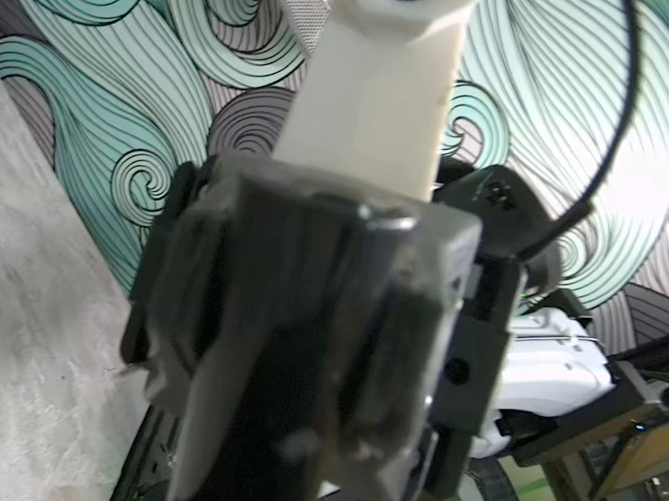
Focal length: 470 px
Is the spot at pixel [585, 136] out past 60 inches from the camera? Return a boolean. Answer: false
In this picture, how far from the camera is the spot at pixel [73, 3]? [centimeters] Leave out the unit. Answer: 59.6
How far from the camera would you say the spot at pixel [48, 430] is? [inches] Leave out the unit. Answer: 14.3
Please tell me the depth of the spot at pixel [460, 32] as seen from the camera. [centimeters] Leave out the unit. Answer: 15.6
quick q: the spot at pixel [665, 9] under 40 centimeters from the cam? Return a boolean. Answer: false
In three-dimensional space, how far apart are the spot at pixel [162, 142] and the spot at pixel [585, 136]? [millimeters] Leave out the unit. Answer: 558
